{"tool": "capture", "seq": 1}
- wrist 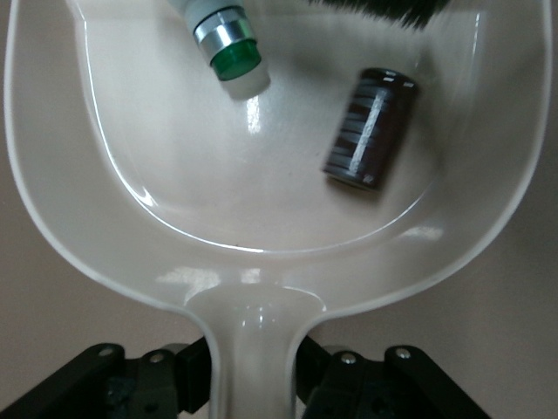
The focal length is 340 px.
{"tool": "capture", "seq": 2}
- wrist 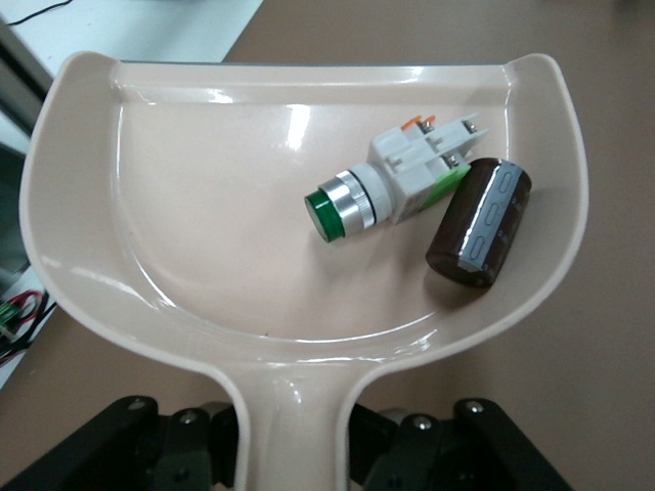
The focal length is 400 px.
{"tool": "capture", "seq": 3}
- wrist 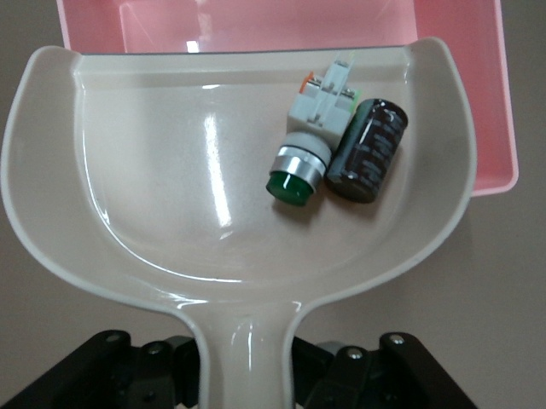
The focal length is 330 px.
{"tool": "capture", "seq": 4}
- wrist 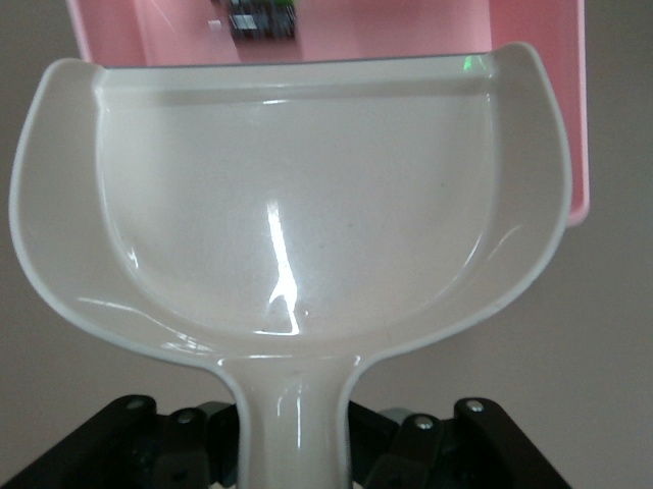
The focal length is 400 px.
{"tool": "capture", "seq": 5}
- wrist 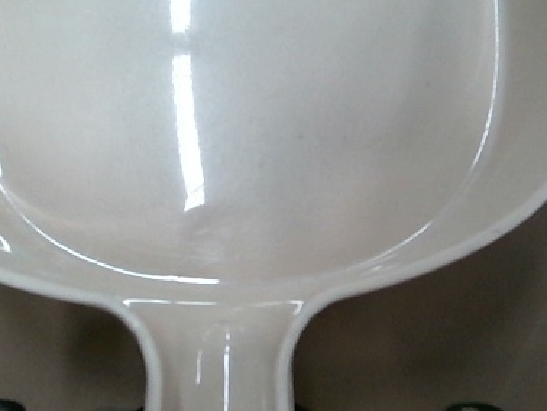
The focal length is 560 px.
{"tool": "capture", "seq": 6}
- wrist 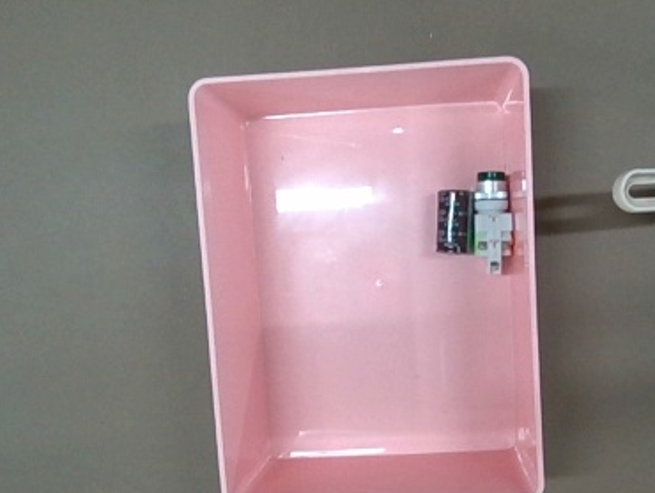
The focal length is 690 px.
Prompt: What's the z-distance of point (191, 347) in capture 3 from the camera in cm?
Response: 11.6

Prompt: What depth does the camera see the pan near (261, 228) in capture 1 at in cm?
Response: 20.5

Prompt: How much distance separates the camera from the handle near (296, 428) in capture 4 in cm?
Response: 10.7

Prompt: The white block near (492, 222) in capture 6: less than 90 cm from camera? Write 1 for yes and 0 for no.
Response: 1

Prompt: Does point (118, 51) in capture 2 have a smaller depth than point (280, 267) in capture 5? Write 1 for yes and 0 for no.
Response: 0

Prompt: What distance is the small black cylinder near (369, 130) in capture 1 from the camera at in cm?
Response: 18.7

